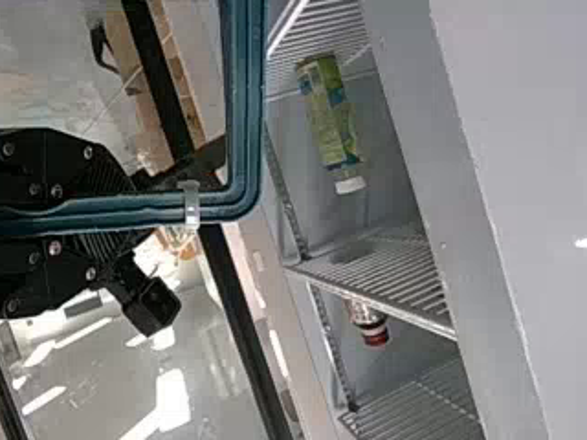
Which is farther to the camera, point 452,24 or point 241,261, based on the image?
point 241,261

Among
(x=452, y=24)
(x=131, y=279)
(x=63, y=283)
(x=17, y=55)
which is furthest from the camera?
(x=17, y=55)

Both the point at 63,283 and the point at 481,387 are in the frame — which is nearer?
the point at 63,283

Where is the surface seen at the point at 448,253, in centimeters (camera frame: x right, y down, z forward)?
(7.2, 1.6, 19.3)

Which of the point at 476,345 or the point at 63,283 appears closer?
the point at 63,283

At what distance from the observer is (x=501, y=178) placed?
0.172 metres

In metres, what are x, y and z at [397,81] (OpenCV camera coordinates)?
(0.047, -0.064, 0.185)

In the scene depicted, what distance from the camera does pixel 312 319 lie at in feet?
2.242

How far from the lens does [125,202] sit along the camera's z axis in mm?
120

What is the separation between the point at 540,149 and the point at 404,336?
1.989 ft

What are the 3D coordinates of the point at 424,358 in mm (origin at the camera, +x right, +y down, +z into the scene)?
(235, 251, 739)

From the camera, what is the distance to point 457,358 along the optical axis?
759 mm

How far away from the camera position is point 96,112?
0.704 m

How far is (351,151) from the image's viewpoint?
486 millimetres

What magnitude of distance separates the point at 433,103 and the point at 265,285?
0.530 meters

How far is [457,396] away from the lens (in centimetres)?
66.2

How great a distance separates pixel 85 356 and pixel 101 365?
3.5 cm

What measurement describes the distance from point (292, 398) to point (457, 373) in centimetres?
29.2

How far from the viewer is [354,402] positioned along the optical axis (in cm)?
69.8

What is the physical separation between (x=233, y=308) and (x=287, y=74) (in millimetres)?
365

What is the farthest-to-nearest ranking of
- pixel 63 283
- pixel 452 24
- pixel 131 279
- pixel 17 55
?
pixel 17 55, pixel 131 279, pixel 452 24, pixel 63 283

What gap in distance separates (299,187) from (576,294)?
0.508 metres

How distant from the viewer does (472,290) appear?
19.0 centimetres
